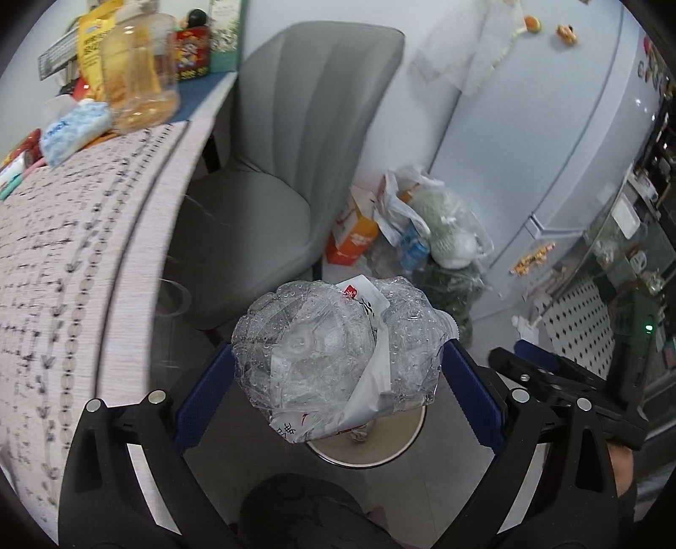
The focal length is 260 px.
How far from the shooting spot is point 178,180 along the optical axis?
195 mm

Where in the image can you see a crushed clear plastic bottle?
[313, 372]

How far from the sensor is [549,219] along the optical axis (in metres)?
0.515

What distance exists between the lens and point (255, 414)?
28.31 inches

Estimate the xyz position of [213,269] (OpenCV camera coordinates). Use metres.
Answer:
(-0.255, -0.004, 0.491)

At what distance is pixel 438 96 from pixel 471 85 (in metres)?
0.176

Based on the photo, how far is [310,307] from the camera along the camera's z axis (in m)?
0.110

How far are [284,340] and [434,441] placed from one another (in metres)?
0.943

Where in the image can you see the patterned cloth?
(64, 254)

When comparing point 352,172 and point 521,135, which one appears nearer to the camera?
point 352,172

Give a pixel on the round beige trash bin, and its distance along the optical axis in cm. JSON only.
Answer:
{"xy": [408, 439], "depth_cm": 38.0}

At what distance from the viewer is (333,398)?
0.300 ft

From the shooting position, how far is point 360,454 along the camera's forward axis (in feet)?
1.328

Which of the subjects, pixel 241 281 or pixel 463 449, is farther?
pixel 463 449

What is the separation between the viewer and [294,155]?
625 mm

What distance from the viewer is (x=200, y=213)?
57.4 cm

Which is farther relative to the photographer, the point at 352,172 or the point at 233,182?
the point at 233,182

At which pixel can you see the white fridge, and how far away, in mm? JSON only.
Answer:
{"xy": [528, 148], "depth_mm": 514}

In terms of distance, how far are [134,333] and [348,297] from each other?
0.410 ft

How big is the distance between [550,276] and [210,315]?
5.037ft

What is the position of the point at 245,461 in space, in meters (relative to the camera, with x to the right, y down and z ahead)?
(-0.291, 0.600, 0.619)
